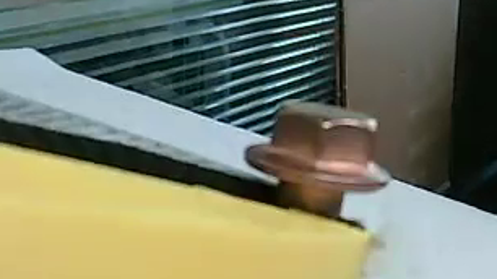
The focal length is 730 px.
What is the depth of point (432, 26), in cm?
122.1
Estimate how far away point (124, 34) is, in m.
1.019
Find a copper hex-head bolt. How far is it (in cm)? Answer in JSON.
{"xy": [320, 148], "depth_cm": 10.4}
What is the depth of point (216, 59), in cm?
115.1
